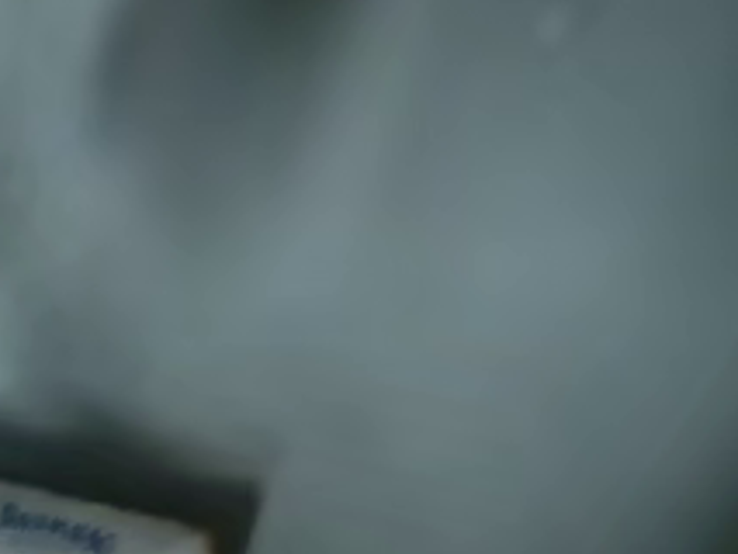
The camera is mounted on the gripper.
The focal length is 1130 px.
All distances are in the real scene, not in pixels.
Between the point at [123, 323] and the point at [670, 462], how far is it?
About 9.5 cm
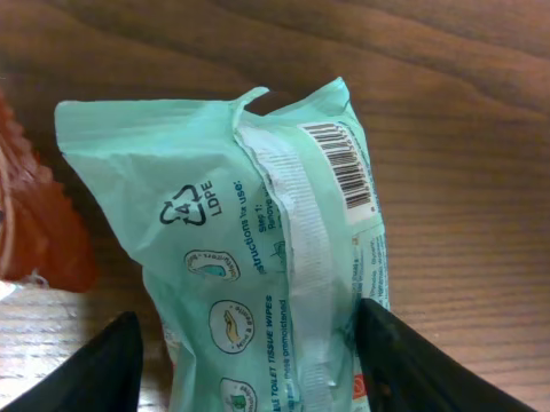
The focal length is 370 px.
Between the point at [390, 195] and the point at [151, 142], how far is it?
About 8.1 cm
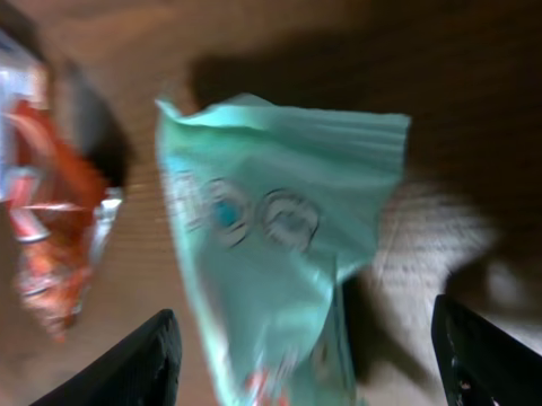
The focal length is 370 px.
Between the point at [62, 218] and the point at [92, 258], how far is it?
About 5.3 cm
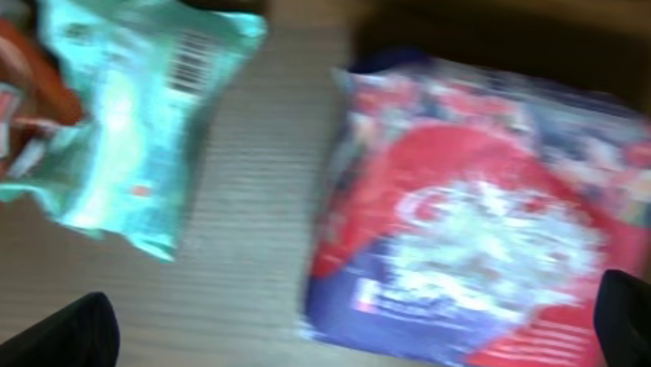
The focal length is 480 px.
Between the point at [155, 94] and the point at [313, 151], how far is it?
About 7.7 cm
